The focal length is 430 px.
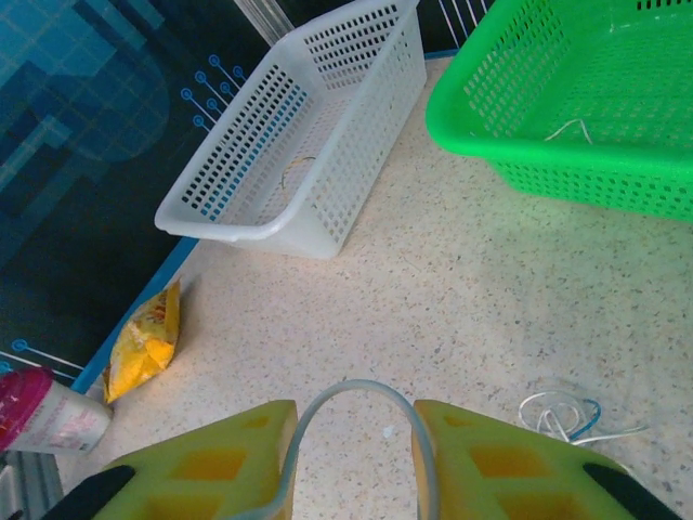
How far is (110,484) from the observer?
61 mm

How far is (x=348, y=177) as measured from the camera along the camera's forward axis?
418mm

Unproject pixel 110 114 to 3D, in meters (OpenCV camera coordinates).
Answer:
(-0.342, -0.217, 0.606)

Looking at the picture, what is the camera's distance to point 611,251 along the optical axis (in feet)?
0.96

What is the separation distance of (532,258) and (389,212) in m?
0.16

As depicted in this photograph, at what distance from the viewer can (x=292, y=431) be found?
3.41 inches

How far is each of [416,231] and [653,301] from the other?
199 mm

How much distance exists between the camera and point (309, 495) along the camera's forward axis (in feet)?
1.05

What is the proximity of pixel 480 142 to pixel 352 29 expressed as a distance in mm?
355

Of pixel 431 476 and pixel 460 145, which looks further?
pixel 460 145

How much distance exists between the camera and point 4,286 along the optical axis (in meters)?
0.57

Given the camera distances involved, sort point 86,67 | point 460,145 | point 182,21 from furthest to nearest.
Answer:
1. point 182,21
2. point 86,67
3. point 460,145

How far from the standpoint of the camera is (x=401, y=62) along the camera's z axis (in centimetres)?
45.1

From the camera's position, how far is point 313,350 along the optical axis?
39.8 cm

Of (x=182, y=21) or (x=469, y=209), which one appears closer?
(x=469, y=209)

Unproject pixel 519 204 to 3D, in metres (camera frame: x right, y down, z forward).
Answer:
(0.144, -0.051, 0.356)

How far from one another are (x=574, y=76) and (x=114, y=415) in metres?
0.64
